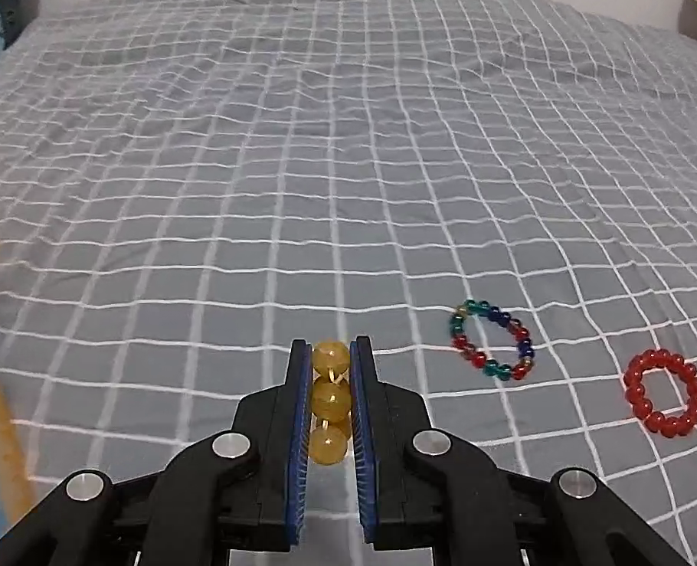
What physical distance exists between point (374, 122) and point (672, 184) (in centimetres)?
40.7

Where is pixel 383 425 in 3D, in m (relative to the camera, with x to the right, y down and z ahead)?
(0.006, 0.026, 0.084)

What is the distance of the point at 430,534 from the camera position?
0.214 ft

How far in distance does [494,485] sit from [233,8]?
990mm

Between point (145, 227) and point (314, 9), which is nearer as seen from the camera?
point (145, 227)

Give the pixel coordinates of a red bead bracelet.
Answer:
[665, 391]

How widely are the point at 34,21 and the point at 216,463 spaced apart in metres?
1.276

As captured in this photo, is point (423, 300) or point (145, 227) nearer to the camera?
point (423, 300)

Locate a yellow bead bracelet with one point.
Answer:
(330, 398)

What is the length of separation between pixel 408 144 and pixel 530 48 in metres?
0.448

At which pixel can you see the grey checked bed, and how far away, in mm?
(256, 171), 472 mm

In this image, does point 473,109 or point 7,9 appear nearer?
point 473,109

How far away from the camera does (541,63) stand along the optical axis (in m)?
0.743

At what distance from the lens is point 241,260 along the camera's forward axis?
0.362 m

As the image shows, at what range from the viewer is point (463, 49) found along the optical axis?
741mm

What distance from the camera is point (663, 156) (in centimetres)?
55.7

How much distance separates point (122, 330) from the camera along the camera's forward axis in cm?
30.2

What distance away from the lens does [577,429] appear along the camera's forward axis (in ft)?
0.859

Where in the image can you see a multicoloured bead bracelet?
(490,339)

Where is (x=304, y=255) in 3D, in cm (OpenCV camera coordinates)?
(-3.5, -2.2, 37.0)

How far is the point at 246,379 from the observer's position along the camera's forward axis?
0.283m
